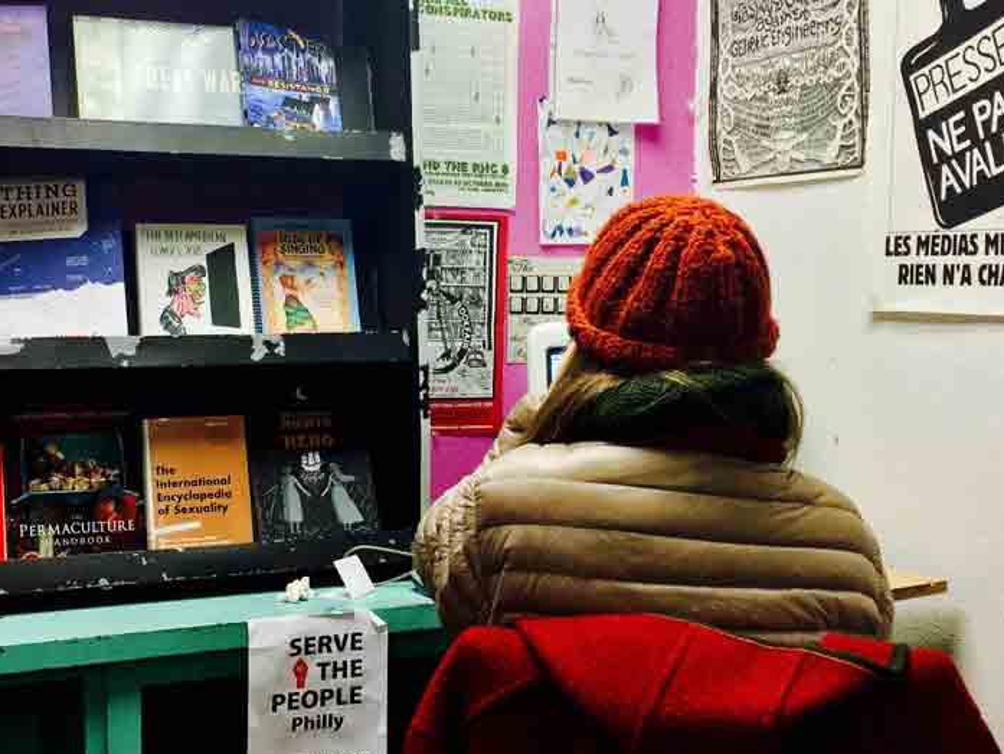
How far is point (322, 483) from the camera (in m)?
2.312
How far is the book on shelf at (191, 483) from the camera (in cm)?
221.7
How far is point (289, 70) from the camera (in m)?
2.246
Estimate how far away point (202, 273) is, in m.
2.236
